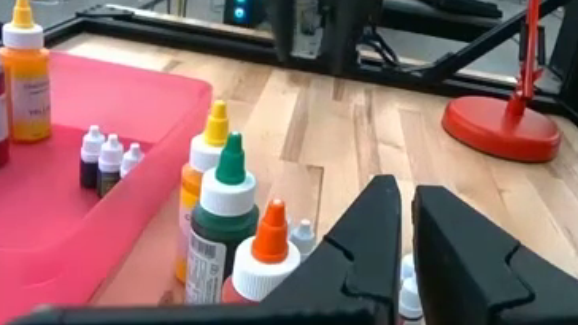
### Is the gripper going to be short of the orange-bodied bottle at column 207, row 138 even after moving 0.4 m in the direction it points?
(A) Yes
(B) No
(B) No

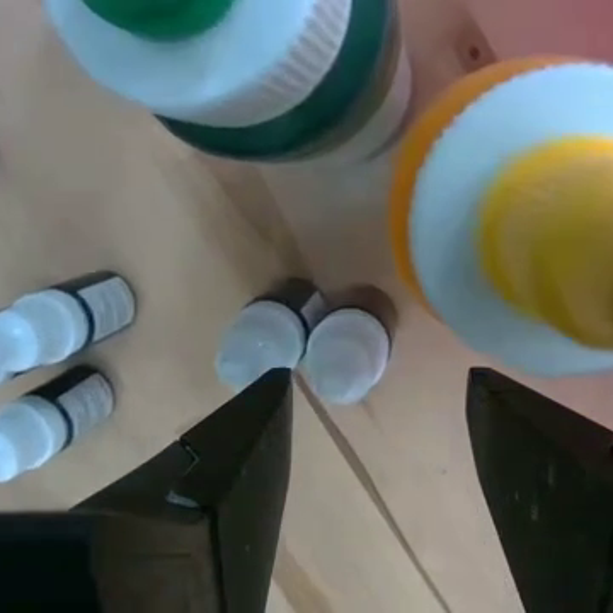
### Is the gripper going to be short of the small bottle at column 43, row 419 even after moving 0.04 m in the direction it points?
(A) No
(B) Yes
(A) No

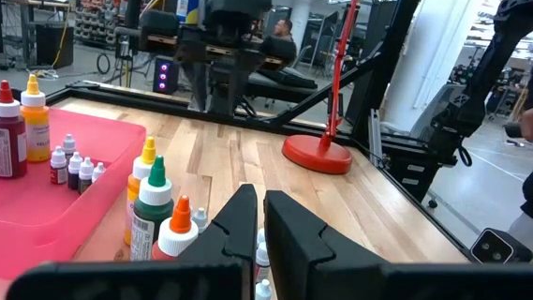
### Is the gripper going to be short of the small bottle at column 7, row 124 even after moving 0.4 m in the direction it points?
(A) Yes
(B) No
(B) No

